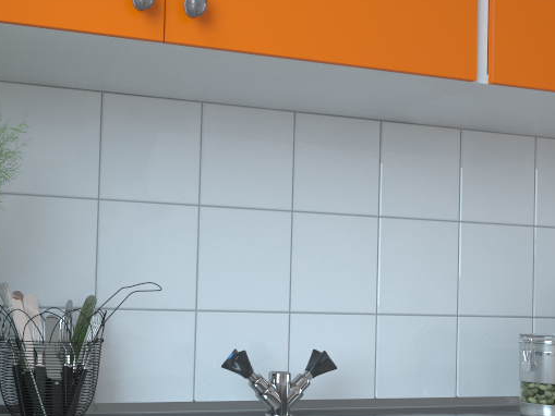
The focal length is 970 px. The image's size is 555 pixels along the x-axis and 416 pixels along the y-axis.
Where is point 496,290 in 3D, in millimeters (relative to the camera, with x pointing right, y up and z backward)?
(436, -167, -2005)

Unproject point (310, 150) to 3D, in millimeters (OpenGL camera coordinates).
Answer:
(59, 106, -1823)

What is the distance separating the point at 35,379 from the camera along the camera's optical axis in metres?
1.44

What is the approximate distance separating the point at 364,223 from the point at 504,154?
0.36 meters

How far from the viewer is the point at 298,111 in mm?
1820

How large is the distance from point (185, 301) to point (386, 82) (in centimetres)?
50

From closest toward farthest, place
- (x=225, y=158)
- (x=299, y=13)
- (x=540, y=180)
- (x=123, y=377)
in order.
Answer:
(x=299, y=13) < (x=123, y=377) < (x=225, y=158) < (x=540, y=180)

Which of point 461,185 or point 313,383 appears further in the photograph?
point 461,185

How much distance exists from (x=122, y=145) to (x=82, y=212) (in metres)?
0.14

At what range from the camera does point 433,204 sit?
195 cm

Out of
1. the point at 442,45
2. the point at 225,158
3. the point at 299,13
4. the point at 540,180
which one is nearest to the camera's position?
the point at 299,13

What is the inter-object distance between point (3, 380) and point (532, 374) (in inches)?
37.4

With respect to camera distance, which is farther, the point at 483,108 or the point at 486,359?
the point at 486,359

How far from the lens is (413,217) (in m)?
1.92

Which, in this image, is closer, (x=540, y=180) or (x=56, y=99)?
(x=56, y=99)

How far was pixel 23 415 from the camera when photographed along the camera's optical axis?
1.39m

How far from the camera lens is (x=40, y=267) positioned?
1.57 meters

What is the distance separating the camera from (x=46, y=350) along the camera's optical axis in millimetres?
1498

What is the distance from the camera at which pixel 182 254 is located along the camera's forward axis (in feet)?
5.54

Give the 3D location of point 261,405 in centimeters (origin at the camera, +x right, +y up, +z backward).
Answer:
(-3, -36, -173)

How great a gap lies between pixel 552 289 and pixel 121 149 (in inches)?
38.1

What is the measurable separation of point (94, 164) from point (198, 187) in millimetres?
198

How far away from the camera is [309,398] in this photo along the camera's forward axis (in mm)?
1789
